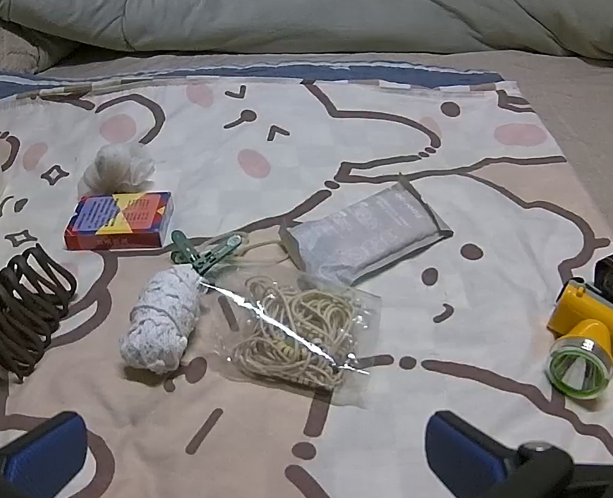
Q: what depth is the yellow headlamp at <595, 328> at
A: 341 millimetres
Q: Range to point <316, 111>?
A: 596 millimetres
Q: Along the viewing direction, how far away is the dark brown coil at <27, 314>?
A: 347 millimetres
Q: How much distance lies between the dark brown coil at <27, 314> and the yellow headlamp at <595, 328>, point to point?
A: 418 millimetres
